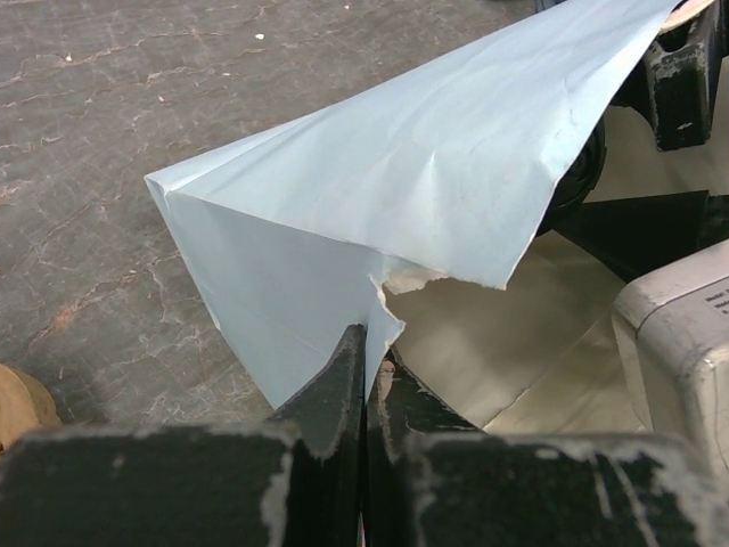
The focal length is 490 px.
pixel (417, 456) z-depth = 3.5 cm
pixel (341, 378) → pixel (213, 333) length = 26.3 cm
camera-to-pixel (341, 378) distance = 10.0 cm
